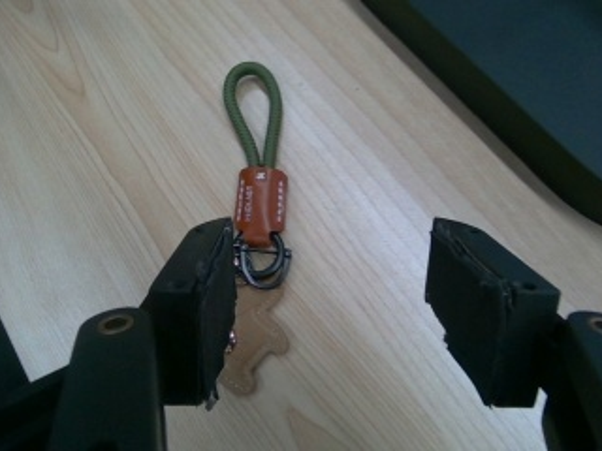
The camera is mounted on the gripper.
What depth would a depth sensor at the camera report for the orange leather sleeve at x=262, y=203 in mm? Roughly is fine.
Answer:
Roughly 201 millimetres.
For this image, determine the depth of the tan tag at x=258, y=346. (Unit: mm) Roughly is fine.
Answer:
Roughly 192 millimetres.
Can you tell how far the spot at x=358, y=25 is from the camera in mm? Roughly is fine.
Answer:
Roughly 236 millimetres.
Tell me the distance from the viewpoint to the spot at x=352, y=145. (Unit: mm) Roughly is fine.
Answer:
Roughly 218 millimetres.
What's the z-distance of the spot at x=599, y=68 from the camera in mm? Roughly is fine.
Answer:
Roughly 215 millimetres.
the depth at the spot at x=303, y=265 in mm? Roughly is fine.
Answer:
Roughly 204 millimetres.
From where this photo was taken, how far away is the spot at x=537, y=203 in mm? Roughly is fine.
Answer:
Roughly 202 millimetres.
